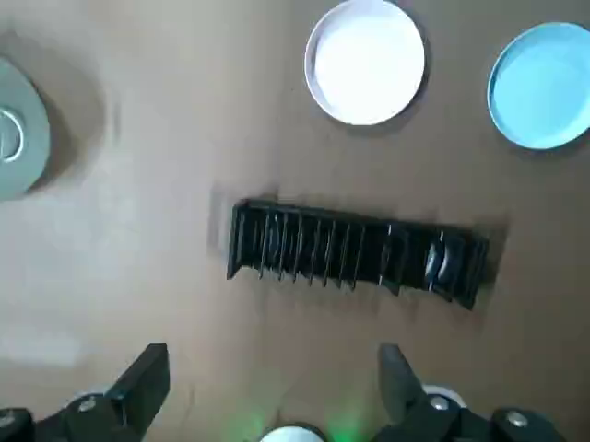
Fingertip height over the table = 46.8 cm
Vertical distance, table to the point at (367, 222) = 2.9 cm
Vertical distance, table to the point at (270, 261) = 3.3 cm
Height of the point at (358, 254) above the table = 4.0 cm
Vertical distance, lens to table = 60.9 cm
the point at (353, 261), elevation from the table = 3.2 cm
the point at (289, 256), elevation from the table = 3.2 cm
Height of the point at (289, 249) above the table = 3.2 cm
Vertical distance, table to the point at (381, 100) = 0.0 cm
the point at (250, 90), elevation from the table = 0.0 cm
